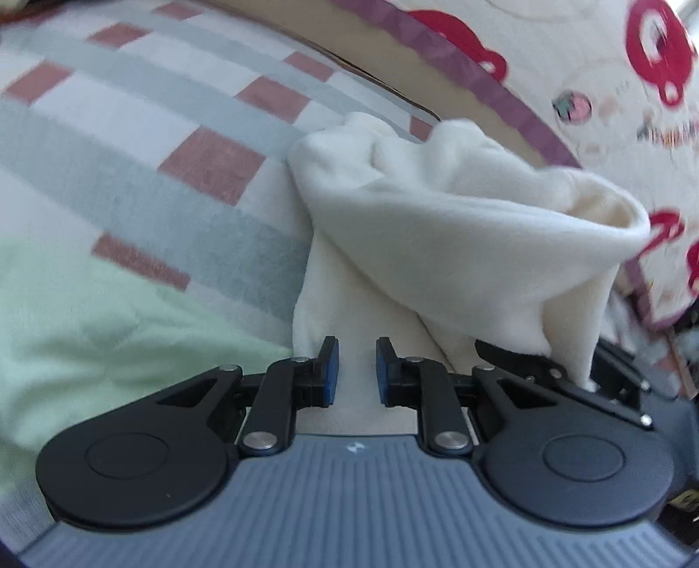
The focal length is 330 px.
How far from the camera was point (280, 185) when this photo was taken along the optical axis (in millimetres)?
257

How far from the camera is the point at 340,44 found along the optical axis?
43.9cm

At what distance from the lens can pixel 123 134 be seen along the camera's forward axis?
7.82 inches

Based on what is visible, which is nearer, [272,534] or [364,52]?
[272,534]

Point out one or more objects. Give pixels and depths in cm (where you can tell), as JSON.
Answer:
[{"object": "cream fleece garment", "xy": [459, 245]}, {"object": "checked bedspread", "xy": [153, 153], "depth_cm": 20.7}, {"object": "pale green quilt", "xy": [88, 328]}]

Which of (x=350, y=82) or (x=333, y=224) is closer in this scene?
(x=333, y=224)

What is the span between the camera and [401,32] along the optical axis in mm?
402

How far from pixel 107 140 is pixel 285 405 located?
9.99 inches

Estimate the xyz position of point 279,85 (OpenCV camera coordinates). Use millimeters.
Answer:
(-85, -237, 337)

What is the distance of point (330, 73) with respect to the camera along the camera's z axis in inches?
16.44

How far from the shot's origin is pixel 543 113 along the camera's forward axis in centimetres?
43.6

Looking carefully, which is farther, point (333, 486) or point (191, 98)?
point (191, 98)

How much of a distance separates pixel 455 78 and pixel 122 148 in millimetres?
486

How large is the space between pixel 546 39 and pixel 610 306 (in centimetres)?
62.4

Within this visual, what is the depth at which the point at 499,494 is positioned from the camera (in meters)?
0.047

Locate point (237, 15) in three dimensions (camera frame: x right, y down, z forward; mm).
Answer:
(-199, -471, 407)

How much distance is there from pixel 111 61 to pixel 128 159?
0.181 m

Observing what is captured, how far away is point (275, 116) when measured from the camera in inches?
11.90
